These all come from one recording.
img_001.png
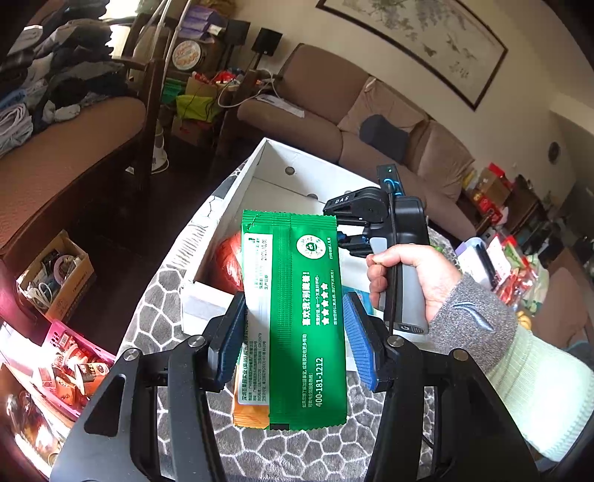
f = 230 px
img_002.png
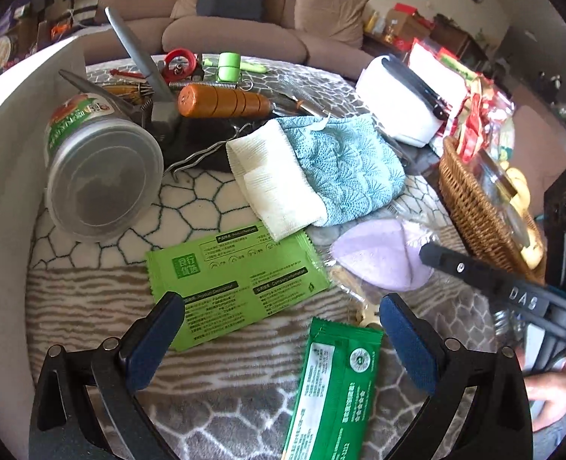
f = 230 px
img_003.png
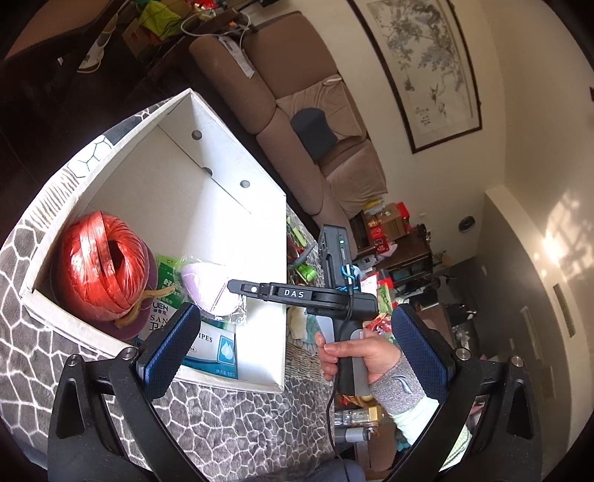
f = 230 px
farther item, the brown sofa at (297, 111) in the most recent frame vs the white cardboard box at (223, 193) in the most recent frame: The brown sofa
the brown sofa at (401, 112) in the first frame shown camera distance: 1388 millimeters
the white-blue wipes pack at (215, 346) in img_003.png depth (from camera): 289 millimeters
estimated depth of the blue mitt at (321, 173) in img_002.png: 206 millimeters
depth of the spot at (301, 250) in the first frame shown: 122 millimeters
